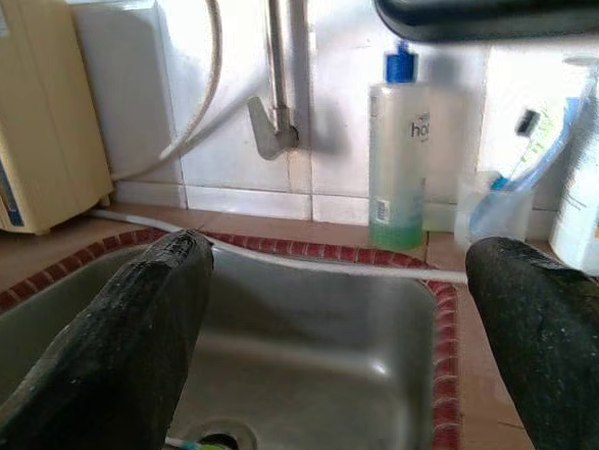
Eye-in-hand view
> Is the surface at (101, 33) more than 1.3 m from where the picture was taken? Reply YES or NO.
NO
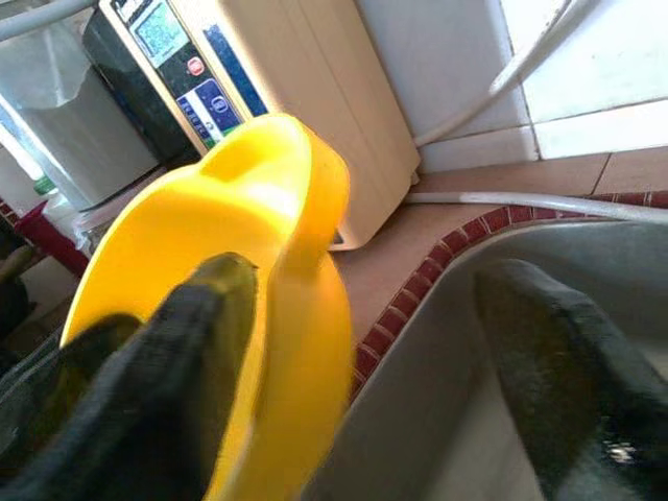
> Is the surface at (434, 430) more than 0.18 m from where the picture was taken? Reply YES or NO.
YES
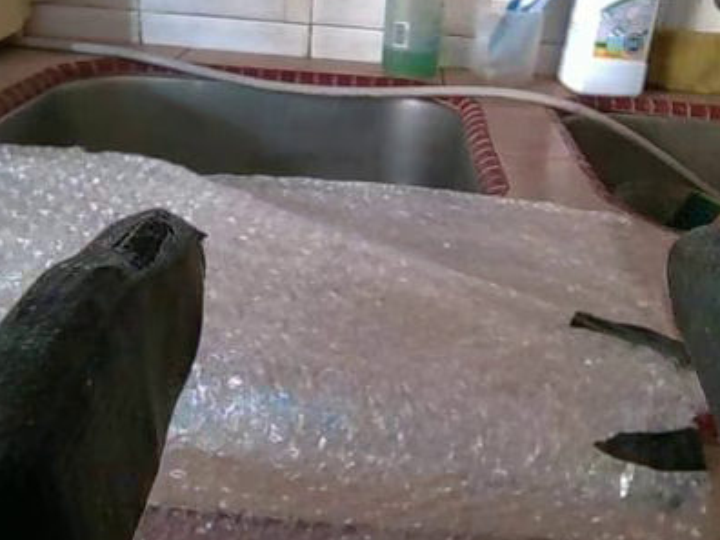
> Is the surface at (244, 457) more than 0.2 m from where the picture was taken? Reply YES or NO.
YES
